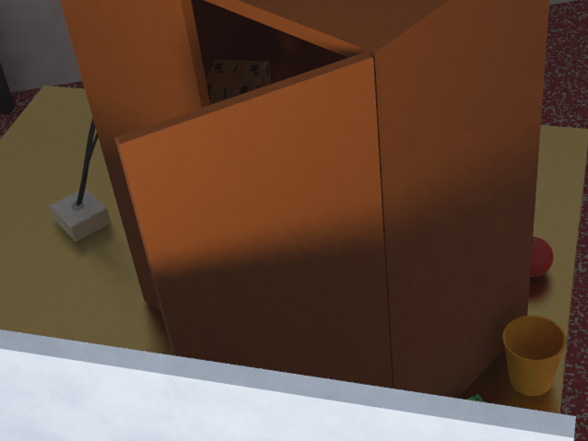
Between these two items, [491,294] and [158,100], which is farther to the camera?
[491,294]

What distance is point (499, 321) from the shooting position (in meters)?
1.464

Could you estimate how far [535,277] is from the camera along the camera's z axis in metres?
1.623

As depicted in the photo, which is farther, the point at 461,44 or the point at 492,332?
the point at 492,332

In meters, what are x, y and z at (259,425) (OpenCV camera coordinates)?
(-0.028, 0.167, 0.827)

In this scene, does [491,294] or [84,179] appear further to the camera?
[84,179]

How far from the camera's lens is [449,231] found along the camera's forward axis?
1.230 meters

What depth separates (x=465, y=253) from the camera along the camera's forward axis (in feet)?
4.228

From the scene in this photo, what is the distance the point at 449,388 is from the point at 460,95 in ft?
1.590

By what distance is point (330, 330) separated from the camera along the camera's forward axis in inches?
45.69

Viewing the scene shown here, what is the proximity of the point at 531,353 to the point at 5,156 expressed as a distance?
1117mm

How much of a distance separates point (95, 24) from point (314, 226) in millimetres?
435

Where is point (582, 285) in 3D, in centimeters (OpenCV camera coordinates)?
(82.0, 18.6, 287.9)

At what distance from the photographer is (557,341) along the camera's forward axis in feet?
4.696

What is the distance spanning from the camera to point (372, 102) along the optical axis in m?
0.991

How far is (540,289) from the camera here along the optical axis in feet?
5.257

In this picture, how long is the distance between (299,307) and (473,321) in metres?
0.370
